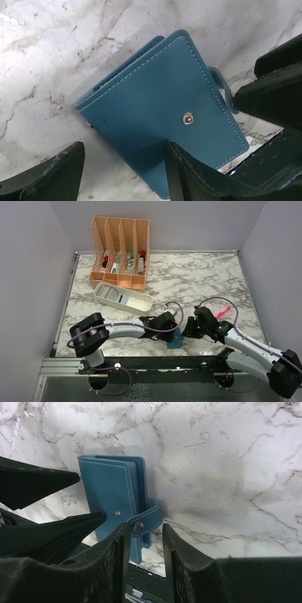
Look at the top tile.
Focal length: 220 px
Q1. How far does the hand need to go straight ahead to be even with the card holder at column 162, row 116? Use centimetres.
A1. Looks like 1.1 centimetres.

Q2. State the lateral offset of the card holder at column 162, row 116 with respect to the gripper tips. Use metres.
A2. 0.024 metres right, more or less.

